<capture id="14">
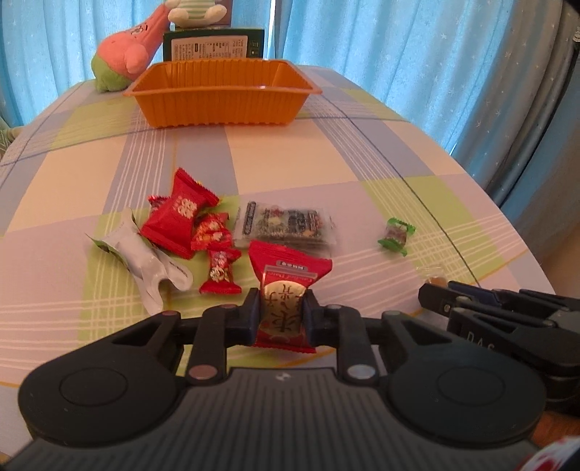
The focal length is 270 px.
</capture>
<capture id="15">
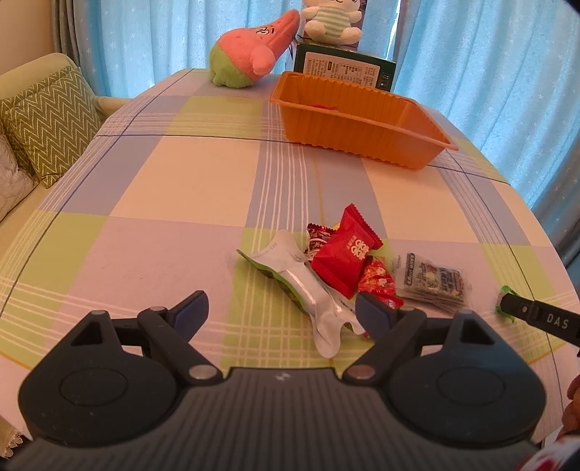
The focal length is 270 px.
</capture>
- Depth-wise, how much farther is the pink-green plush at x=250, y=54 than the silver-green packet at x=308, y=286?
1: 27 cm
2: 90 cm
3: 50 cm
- 1
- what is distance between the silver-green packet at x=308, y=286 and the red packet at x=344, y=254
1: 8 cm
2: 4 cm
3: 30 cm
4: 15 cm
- 2
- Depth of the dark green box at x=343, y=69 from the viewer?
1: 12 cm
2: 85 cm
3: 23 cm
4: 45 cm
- 4
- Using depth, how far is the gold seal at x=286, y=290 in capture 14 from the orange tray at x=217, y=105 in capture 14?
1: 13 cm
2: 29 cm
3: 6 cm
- 2
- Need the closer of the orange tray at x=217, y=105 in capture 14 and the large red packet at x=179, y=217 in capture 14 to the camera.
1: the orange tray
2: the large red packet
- 2
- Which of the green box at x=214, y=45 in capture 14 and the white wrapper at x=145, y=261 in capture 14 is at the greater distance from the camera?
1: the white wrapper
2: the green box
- 2
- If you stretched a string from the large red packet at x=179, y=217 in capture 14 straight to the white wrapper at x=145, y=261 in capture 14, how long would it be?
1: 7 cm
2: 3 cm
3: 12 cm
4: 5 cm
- 4
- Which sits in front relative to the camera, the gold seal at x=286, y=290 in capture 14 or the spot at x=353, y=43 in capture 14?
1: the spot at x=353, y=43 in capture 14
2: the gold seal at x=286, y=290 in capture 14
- 2
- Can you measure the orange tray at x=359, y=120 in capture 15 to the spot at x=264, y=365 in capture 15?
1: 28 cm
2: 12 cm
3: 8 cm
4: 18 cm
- 1
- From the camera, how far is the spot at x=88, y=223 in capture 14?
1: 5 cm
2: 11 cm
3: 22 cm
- 3
